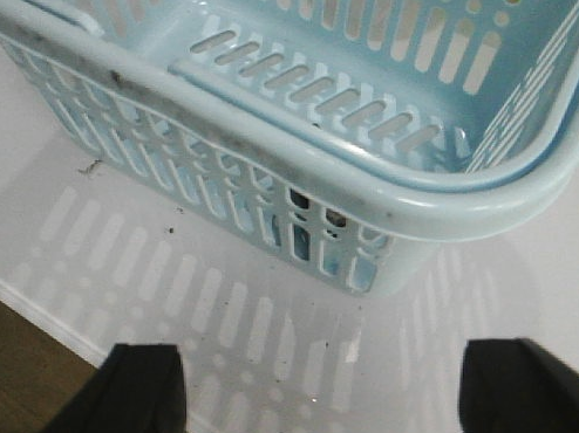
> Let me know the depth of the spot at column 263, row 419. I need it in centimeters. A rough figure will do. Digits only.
33
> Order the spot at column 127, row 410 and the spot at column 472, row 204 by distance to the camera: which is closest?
spot at column 127, row 410
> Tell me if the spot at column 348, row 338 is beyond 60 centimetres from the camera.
No.
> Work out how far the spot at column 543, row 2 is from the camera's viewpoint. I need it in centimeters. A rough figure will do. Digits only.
32
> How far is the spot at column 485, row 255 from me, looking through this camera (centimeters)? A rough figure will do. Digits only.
38
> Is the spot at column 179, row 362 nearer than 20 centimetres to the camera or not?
Yes.
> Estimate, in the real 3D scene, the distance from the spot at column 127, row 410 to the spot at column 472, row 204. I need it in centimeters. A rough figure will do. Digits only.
13
